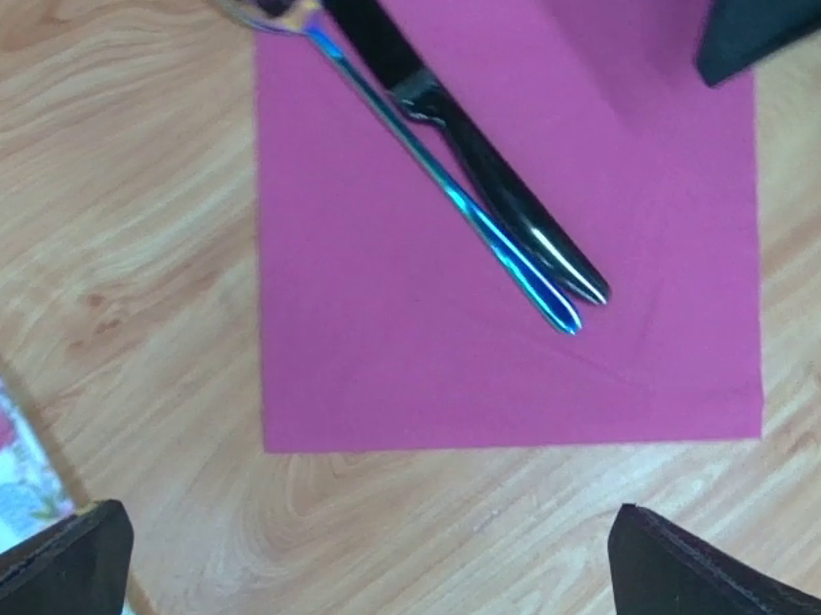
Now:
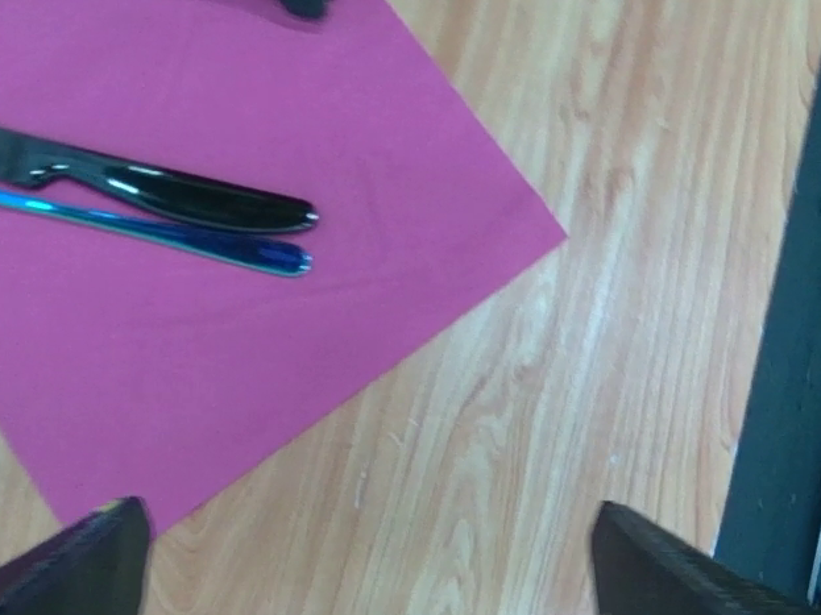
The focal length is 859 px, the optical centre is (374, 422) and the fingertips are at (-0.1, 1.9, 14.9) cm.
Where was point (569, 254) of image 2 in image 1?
[741, 464]
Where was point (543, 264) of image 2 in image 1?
[727, 451]
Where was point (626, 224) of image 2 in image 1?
[790, 474]
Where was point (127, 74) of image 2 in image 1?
[541, 85]
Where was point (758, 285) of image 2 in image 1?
out of view
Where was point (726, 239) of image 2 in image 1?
out of view
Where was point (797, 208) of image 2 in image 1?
out of view
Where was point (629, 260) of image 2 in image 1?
[773, 499]
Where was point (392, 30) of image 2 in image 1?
[747, 206]
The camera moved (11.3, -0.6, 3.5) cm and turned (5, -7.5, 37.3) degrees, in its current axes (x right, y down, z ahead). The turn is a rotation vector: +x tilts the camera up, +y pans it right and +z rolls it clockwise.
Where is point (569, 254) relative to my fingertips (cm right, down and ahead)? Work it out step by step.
Same point in image 1: (741, 464)
Lens distortion: small
With the camera's turn undone = (741, 464) rotated by (-5, 7.5, -37.3) degrees = (843, 256)
Parallax in x = 843 - 569 = 274 px
Pixels from centre = 843 - 374 = 469 px
Depth = (focal length * move right - pixels from centre * move ahead) / parallax = (859 * 11.3 - 469 * 3.5) / 274 = (9706.7 - 1641.5) / 274 = 8065.2 / 274 = 29.4 cm
Right of the camera = (x - centre x) * depth / focal length = (569 - 374) * 29.4 / 859 = 6.7 cm
Down from the camera = (y - centre y) * depth / focal length = (254 - 422) * 29.4 / 859 = -5.7 cm
From the fingertips = (right, down, depth) - fingertips = (6.7, -5.7, 29.4) - (-0.1, 1.9, 14.9) = (6.8, -7.6, 14.5) cm
Between the fingers? no
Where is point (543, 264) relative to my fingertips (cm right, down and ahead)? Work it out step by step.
Same point in image 1: (727, 451)
Lens distortion: small
With the camera's turn undone = (727, 451) rotated by (-5, 7.5, -37.3) degrees = (822, 255)
Parallax in x = 822 - 543 = 279 px
Pixels from centre = 822 - 374 = 448 px
Depth = (focal length * move right - pixels from centre * move ahead) / parallax = (859 * 11.3 - 448 * 3.5) / 279 = (9706.7 - 1568) / 279 = 8138.7 / 279 = 29.2 cm
Right of the camera = (x - centre x) * depth / focal length = (543 - 374) * 29.2 / 859 = 5.7 cm
Down from the camera = (y - centre y) * depth / focal length = (264 - 422) * 29.2 / 859 = -5.4 cm
From the fingertips = (right, down, depth) - fingertips = (5.7, -5.4, 29.2) - (-0.1, 1.9, 14.9) = (5.8, -7.3, 14.3) cm
Between the fingers? no
